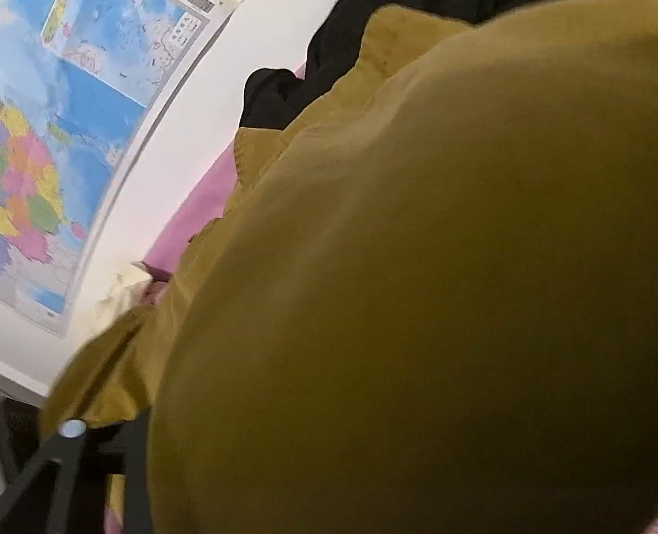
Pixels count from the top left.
Need depth of point (269, 56) from the camera. Round it.
=> 0.32 m
Let me know the depth of point (162, 192). Round it.
=> 0.45 m
Point (129, 283) vs point (31, 361): is the first one farther from the camera? Answer yes or no.
=> no
Which is farther out, point (49, 142) or point (11, 317)?
=> point (11, 317)
Any idea how far point (269, 56) is from point (31, 361)? Round it.
=> 1.39 m
Could you estimate how far point (130, 185) is from the camera? Round it.
=> 0.43 m
Please determine how far apart point (11, 317) and point (129, 283) are. Round it.
=> 0.72 m
